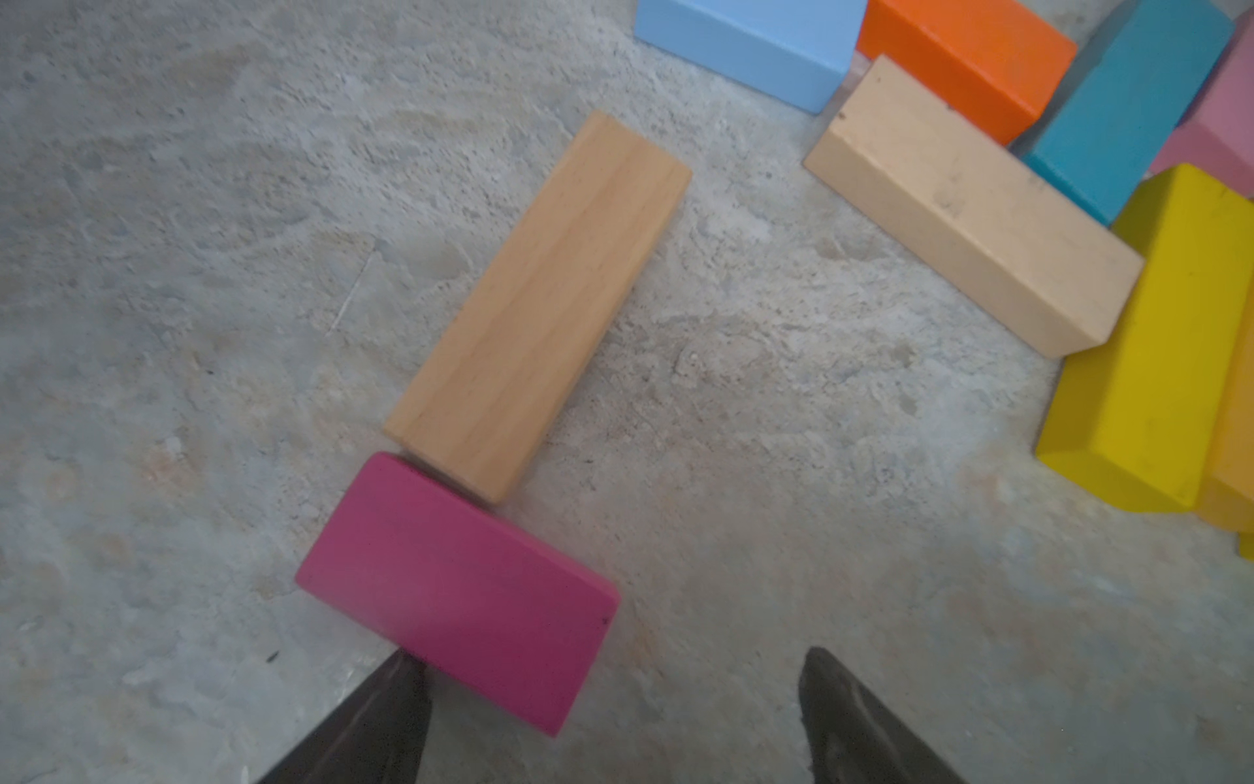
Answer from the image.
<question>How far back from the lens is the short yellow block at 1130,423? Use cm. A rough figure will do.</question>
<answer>Around 11 cm.</answer>
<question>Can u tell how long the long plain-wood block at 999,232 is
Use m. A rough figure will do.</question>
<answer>Around 0.09 m.</answer>
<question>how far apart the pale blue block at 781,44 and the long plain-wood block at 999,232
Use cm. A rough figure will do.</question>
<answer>Around 8 cm.</answer>
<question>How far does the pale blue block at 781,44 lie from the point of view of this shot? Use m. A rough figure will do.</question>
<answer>Around 0.12 m.</answer>
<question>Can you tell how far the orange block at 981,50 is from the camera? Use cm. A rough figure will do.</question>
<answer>Around 13 cm.</answer>
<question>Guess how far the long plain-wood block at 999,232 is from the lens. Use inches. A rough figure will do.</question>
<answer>Around 5 in.</answer>
